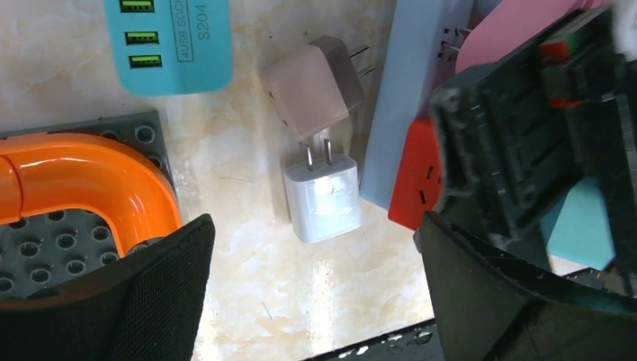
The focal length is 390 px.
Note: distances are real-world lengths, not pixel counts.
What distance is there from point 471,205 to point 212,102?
140 millimetres

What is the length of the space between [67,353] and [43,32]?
0.544 feet

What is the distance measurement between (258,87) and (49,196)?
0.11 m

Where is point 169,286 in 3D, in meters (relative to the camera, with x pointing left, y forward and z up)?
(0.038, 0.100, -0.027)

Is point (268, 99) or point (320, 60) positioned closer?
point (320, 60)

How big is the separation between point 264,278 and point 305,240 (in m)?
0.05

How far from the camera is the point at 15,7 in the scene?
0.16m

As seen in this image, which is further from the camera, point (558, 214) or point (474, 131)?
point (558, 214)

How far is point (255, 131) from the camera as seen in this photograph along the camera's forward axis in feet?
0.73

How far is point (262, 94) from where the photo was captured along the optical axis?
0.711 ft

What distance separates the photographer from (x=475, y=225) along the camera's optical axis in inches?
5.67

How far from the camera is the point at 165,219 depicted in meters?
0.20

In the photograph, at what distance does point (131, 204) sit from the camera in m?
0.19

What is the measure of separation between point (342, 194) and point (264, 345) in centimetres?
13.8

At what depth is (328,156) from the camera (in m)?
0.23

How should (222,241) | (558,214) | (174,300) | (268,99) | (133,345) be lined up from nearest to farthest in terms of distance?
(133,345)
(174,300)
(558,214)
(268,99)
(222,241)

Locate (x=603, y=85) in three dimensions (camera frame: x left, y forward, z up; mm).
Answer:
(-75, 100, 25)

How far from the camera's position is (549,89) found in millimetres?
108

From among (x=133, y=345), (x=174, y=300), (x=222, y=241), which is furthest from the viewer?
(x=222, y=241)

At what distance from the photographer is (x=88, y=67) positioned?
18.0cm

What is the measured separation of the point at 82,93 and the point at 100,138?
0.086 feet

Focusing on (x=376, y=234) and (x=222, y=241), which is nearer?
(x=222, y=241)

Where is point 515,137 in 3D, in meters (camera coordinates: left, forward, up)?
(-0.055, 0.108, 0.012)
